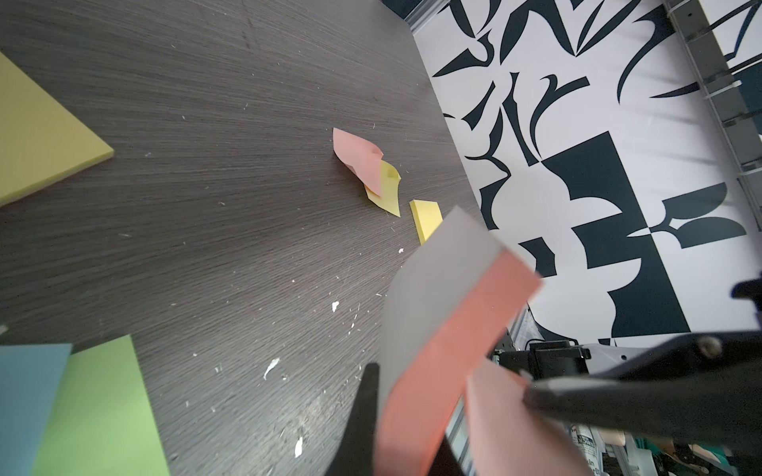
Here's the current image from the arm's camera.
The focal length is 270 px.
How long is the curled pink sheet at [358, 152] in actual size (cm)? Digits only.
8.4
Which one's nearer, the curled pink sheet at [358, 152] or the yellow sheet at [427, 215]?
curled pink sheet
